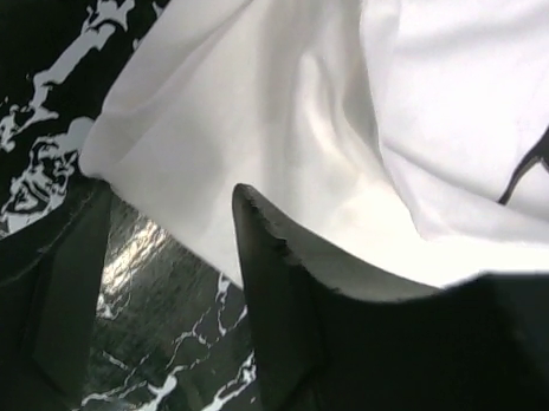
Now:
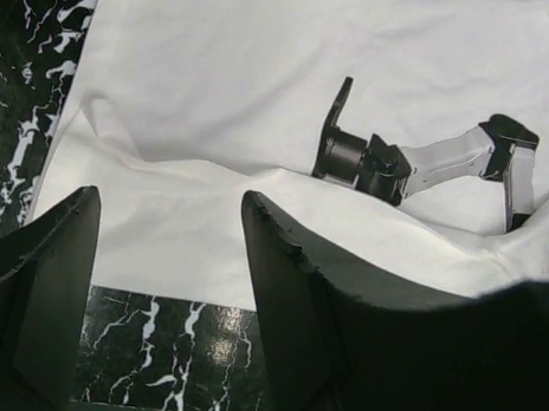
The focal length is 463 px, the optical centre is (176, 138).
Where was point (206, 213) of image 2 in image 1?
hidden
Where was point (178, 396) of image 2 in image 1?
out of view
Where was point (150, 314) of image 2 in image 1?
[159, 393]
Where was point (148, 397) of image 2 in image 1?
out of view
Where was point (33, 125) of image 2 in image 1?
[120, 15]
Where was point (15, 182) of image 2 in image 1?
[38, 113]
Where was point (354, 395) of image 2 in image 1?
on the gripper
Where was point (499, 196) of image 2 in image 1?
out of view
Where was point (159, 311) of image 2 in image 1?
[173, 390]
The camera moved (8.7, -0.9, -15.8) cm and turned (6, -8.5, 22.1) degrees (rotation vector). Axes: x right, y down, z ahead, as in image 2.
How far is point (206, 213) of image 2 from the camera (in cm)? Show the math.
In image 1: hidden, so can't triangulate
Estimated depth ≈ 34.5 cm
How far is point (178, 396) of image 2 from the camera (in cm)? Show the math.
In image 1: out of view, so can't triangulate
Estimated depth ≈ 36.0 cm
